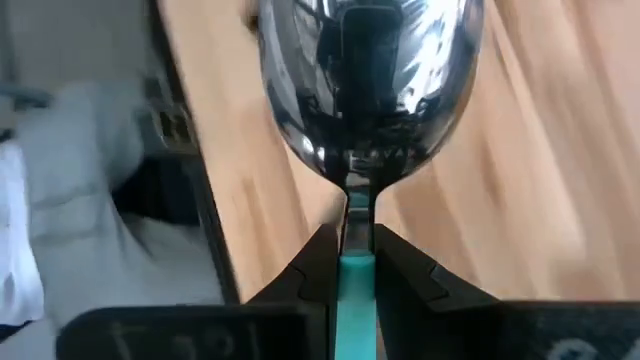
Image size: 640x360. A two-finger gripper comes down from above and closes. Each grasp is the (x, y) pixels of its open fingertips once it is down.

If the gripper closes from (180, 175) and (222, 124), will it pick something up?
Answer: No

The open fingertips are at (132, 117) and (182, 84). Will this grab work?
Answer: Yes

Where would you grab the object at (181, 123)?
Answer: [[134, 123], [199, 125]]

